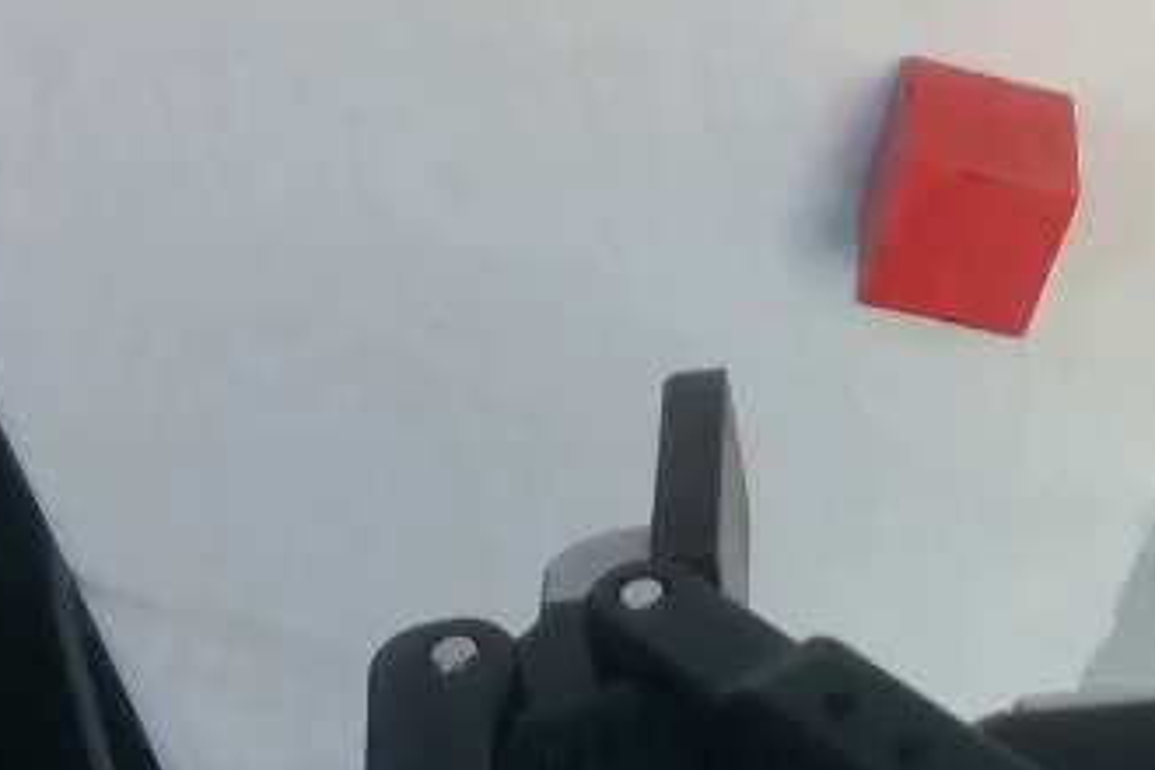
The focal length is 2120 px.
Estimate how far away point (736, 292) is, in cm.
64.2
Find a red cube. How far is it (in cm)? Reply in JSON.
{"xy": [964, 197], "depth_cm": 55.7}
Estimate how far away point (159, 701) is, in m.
0.78
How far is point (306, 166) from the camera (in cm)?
61.4
